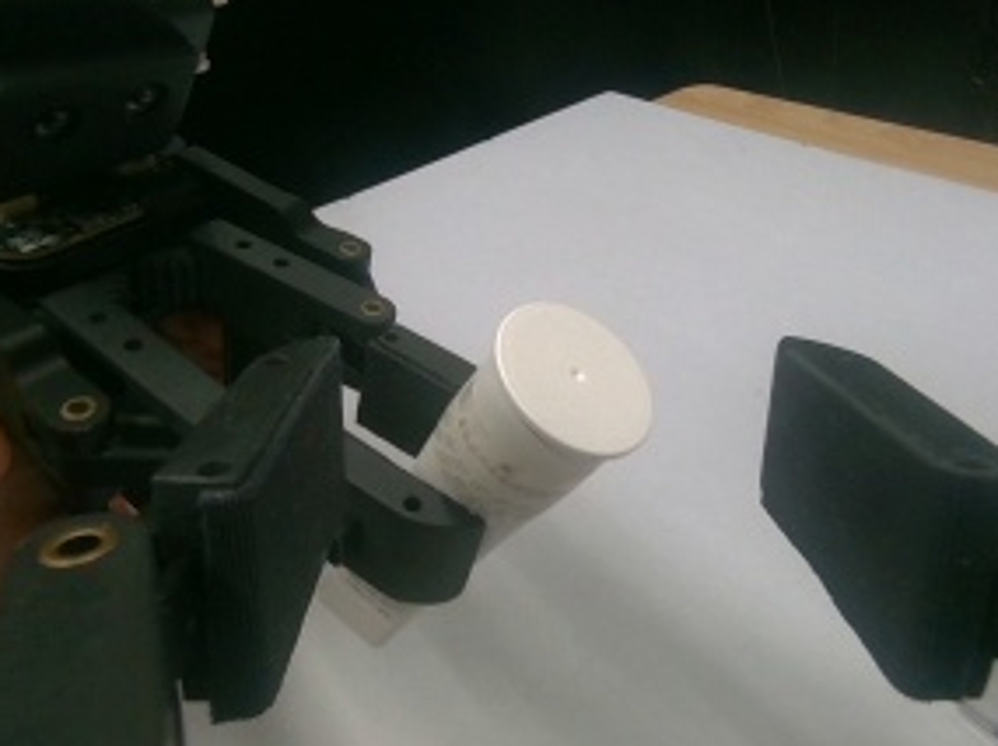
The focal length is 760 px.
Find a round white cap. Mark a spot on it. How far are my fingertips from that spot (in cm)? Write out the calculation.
Where the fingertips would meet: pixel (536, 387), depth ≈ 11.2 cm
Round white cap: pixel (572, 373), depth ≈ 11.0 cm
Ahead = object depth − fingertip depth = 11.0 − 11.2 = -0.2 cm
Right of the fingertips ≈ 0.5 cm
Down from the fingertips ≈ -0.2 cm
Straight-line distance = √(ahead² + right² + down²) = √((-0.2)² + 0.5² + (-0.2)²) = 0.6 cm
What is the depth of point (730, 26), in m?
1.345
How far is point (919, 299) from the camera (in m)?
0.343
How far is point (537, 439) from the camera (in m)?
0.104
